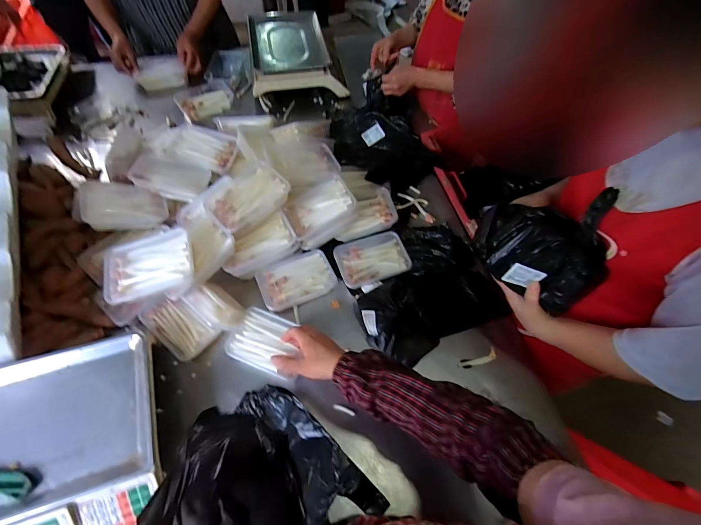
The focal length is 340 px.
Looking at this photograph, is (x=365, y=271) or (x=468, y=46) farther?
(x=468, y=46)

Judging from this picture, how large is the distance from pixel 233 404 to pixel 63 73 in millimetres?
1087

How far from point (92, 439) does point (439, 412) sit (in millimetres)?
569

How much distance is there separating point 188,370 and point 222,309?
0.145 metres

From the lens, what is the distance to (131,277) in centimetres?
62.3

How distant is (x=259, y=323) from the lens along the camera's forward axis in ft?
2.390

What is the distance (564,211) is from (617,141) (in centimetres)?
33.9

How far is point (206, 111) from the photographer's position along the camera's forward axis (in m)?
1.055

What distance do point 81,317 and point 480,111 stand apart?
1.375 m

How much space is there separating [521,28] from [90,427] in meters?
1.475

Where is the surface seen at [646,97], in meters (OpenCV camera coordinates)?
(0.586, -0.327, 0.682)

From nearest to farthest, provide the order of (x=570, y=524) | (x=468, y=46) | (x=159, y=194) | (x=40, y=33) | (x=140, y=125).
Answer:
(x=570, y=524) → (x=159, y=194) → (x=140, y=125) → (x=468, y=46) → (x=40, y=33)

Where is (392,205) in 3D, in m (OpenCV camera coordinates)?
(0.102, -0.141, 0.846)

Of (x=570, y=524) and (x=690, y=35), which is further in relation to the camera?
(x=690, y=35)

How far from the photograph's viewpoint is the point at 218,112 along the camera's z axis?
1074mm

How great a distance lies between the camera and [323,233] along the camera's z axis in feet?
2.604

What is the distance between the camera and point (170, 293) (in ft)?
2.097

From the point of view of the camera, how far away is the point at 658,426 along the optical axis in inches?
54.47

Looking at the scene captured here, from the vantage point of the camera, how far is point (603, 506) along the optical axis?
0.259 meters

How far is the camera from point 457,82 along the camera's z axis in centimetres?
133.0

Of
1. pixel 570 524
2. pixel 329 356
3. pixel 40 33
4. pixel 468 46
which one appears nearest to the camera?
pixel 570 524

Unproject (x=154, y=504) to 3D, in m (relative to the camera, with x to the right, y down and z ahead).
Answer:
(-0.209, 0.259, 0.367)

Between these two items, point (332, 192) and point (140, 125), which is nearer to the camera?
point (332, 192)
